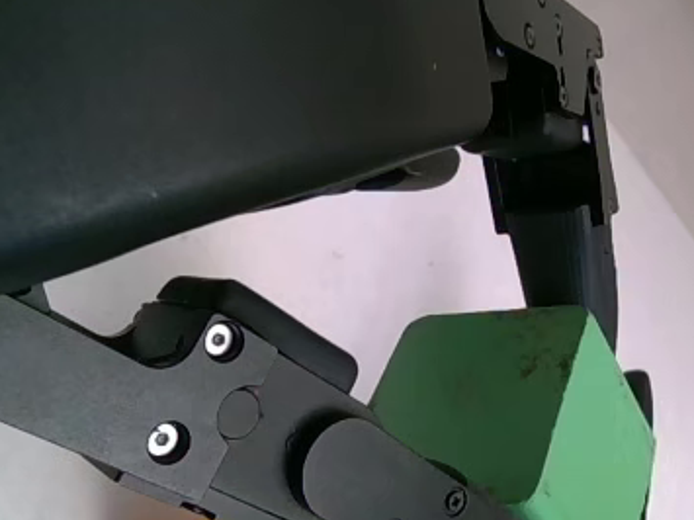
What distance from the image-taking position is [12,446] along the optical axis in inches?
9.40

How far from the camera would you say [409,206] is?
42.2 cm

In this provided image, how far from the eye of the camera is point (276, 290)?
0.328 meters

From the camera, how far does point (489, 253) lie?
483mm

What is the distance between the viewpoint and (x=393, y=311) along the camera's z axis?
0.386 m

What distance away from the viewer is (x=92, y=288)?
27.5 centimetres

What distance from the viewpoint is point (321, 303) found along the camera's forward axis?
1.138 feet
